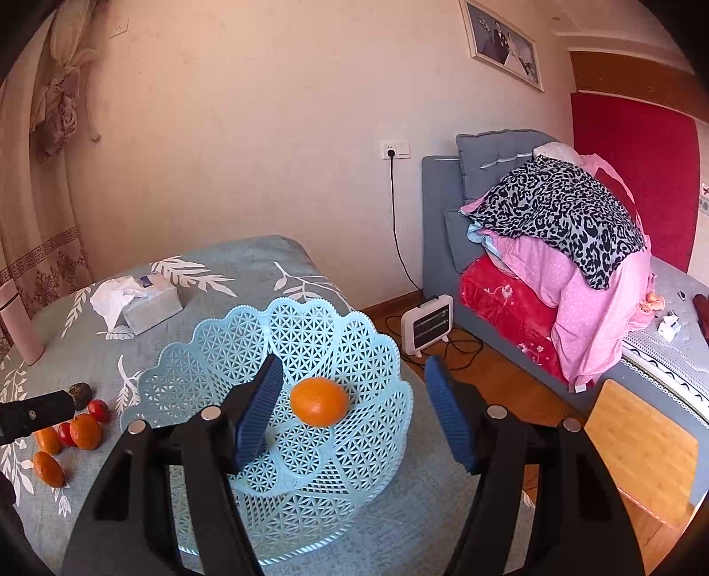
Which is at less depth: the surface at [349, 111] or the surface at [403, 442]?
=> Comparing the surface at [349, 111] with the surface at [403, 442], the nearer to the camera is the surface at [403, 442].
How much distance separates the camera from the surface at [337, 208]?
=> The surface at [337, 208] appears at a camera distance of 1228 mm.
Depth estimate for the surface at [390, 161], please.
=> Measured from the camera, the surface at [390, 161] is 1245 mm away.
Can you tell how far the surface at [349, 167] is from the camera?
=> From the viewpoint of this photo, the surface at [349, 167] is 1174 mm away.
